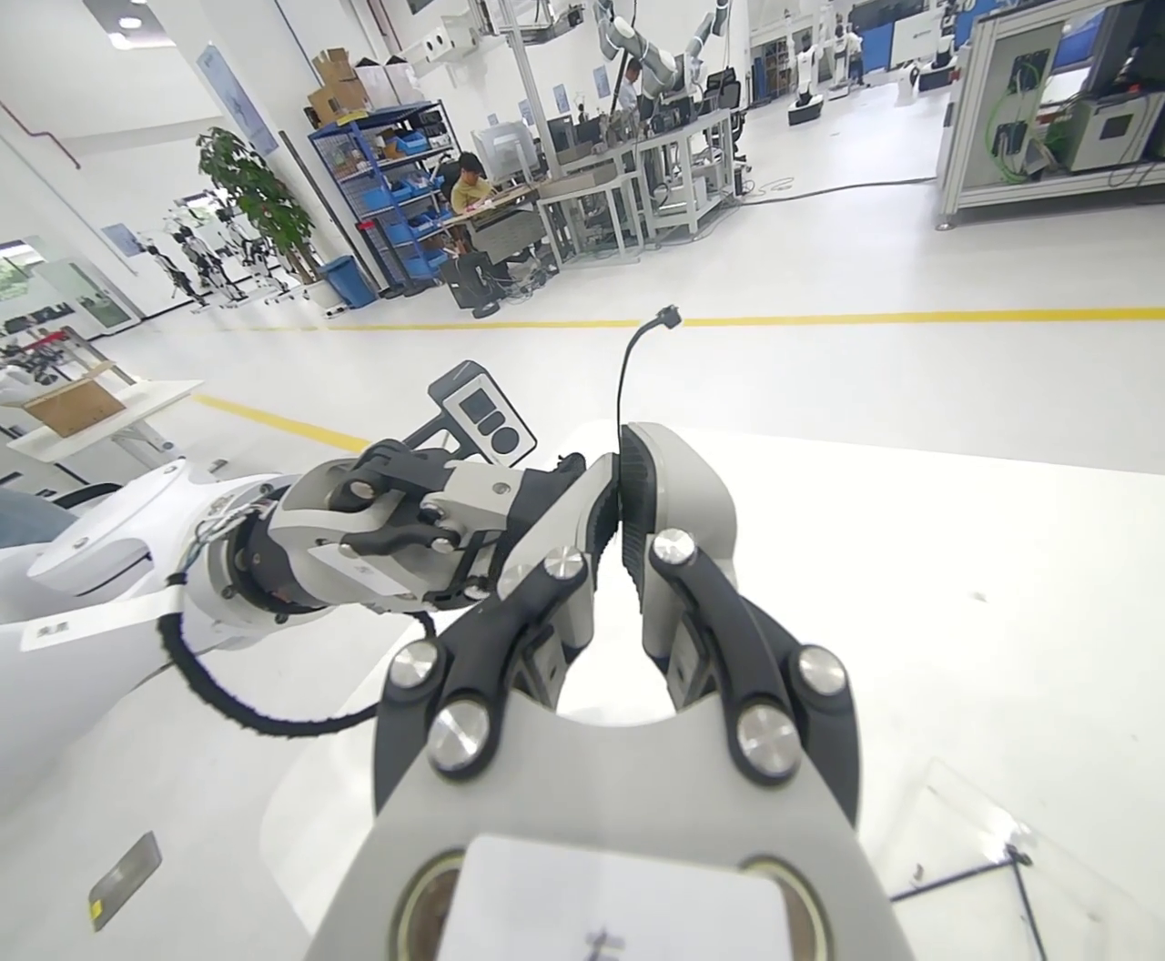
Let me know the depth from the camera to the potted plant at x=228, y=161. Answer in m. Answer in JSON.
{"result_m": 4.023}
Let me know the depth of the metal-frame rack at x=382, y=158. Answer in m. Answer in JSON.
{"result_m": 4.223}
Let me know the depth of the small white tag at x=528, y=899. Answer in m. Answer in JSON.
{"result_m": 0.043}
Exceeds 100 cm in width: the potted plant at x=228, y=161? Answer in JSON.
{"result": false}
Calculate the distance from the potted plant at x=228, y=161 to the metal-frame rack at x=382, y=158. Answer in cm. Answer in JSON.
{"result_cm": 143.6}
